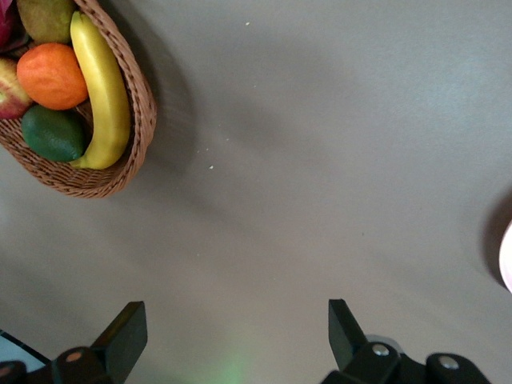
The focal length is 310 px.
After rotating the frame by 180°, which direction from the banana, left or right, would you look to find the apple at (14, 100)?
right
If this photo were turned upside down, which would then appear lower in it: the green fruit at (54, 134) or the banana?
the banana
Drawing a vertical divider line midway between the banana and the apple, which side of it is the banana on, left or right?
right
